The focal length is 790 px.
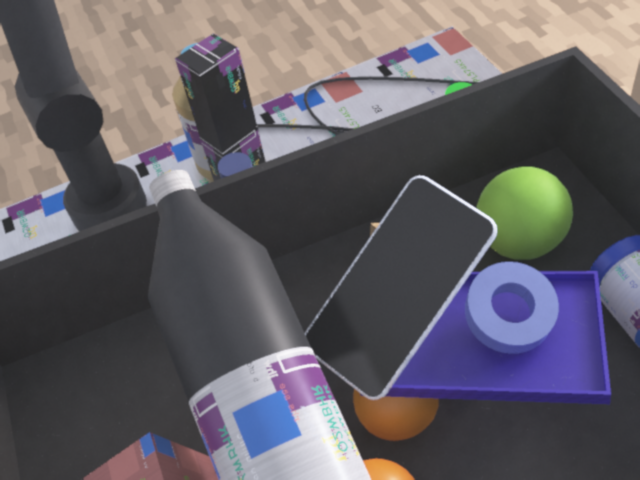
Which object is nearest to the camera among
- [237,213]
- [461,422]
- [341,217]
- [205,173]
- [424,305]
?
[424,305]

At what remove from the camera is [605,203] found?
75.6 cm

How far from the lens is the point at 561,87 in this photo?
746mm

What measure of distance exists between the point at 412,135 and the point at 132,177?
293 mm

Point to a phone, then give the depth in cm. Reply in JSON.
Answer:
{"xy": [399, 286], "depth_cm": 56.8}

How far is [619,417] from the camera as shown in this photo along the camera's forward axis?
0.619 metres

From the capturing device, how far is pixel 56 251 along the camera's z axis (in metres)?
0.645

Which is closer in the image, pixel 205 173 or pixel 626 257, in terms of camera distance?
pixel 626 257

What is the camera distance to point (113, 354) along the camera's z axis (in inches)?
28.02

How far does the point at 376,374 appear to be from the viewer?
1.849 feet

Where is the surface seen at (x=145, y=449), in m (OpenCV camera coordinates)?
(-0.117, 0.141, 0.531)

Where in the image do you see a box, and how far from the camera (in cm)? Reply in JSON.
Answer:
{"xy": [220, 101], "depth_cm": 68.0}

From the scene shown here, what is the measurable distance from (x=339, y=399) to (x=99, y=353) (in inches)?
8.87

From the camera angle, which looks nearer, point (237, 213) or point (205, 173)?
point (237, 213)

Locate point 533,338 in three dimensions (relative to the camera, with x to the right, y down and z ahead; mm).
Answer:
(153, 71, 565)

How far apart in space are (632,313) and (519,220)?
11.7 cm

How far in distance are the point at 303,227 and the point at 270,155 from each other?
0.142 metres

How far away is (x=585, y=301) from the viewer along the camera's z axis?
1.989ft

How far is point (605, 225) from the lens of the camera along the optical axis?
739 millimetres
